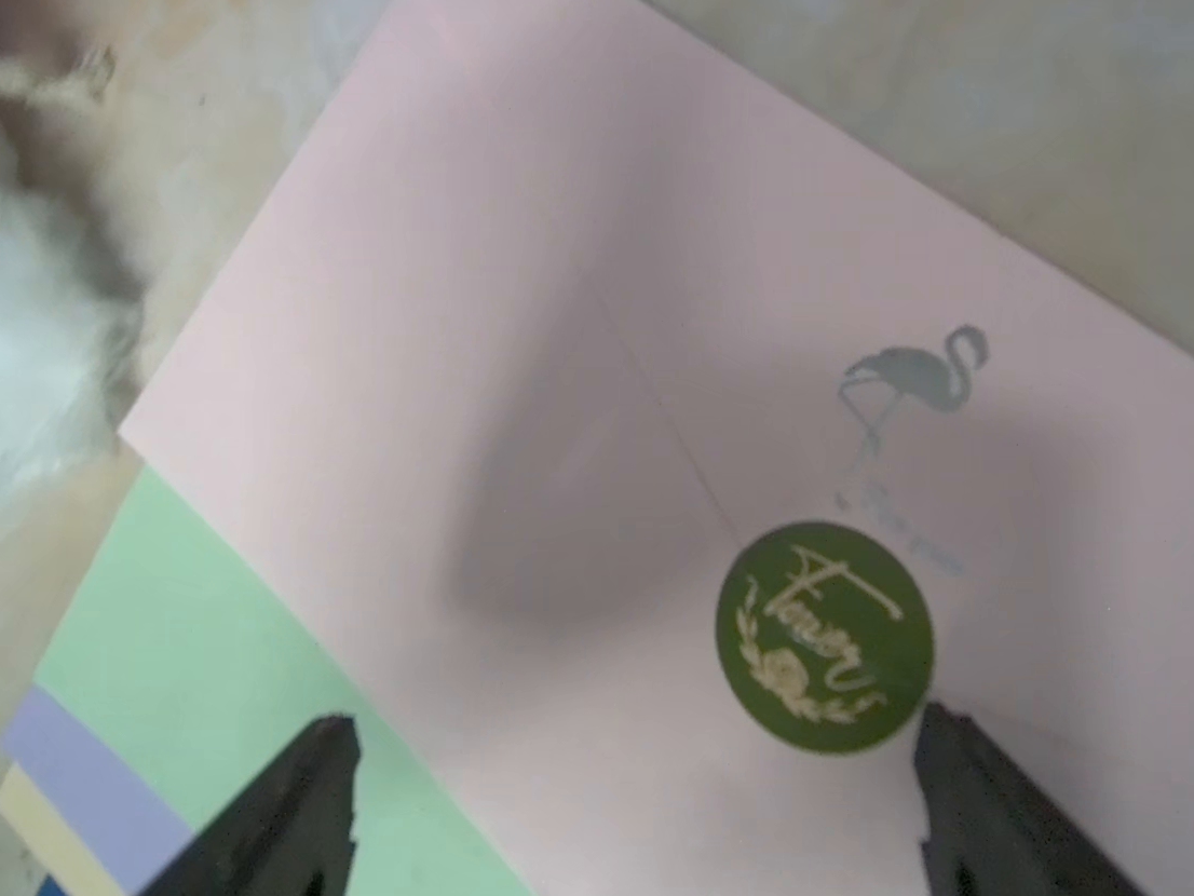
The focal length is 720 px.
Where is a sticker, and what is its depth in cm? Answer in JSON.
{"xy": [825, 637], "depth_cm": 10.4}
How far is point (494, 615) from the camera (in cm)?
12.2
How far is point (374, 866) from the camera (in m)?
0.129
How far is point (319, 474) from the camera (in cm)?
13.4
